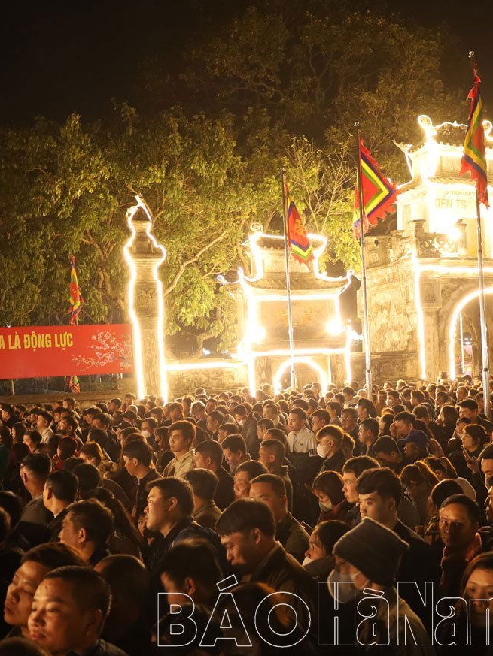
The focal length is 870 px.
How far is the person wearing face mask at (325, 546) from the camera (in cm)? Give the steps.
Endpoints: (339, 520), (314, 579)
True size ≈ 33.8 cm
Size in pixels = √((339 - 314)² + (579 - 520)²) = 64 px
Depth = focal length × true size / size in pixels = 870 × 33.8 / 64 = 459.5 cm
